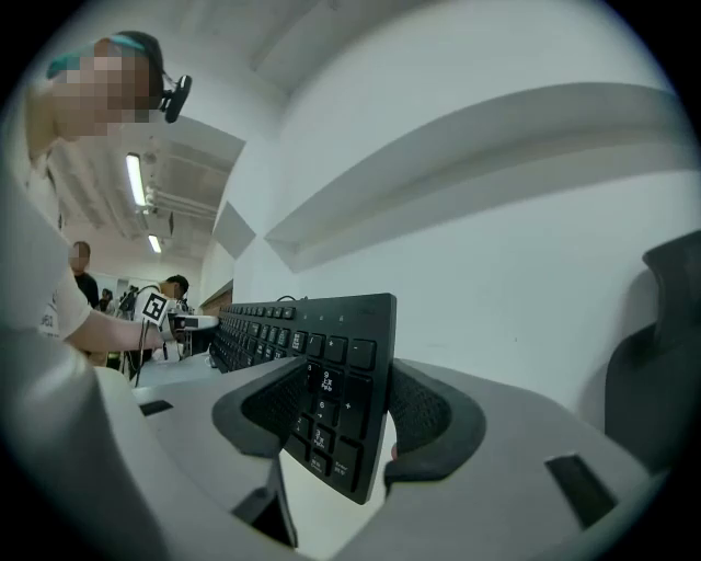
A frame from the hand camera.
- Estimate the real-world distance between the keyboard at (329, 384) and the surface at (288, 321). Round it.
- Looks like 0.06 meters.
- What's the camera's distance to the keyboard at (329, 384)? Round it.
- Roughly 0.10 meters from the viewpoint.
- From this vantage point, how far off is the surface at (487, 335)? Round it.
- That's 0.28 meters.
